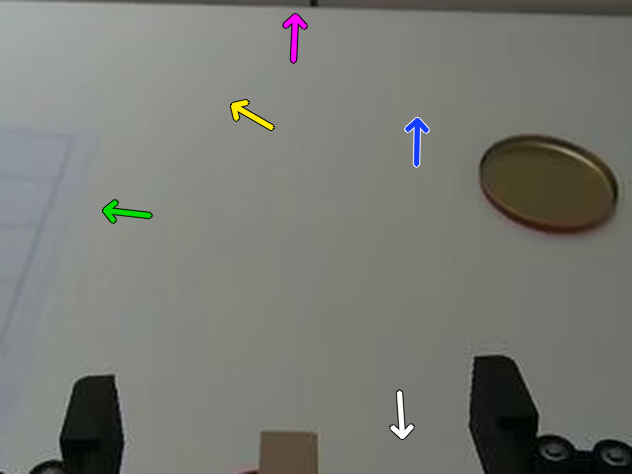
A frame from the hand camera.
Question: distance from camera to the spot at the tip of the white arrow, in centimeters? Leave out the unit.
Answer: 32.0

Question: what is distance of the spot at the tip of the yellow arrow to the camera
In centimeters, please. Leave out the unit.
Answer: 43.6

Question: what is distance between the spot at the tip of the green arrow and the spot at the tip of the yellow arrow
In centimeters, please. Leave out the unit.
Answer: 9.4

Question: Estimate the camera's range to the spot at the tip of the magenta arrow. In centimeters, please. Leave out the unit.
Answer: 49.1

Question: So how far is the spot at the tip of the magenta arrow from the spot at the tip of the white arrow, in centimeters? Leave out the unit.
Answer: 27.1

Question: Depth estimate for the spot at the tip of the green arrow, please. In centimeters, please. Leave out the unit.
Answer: 38.3

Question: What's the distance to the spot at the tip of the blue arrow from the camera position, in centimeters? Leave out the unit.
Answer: 43.7

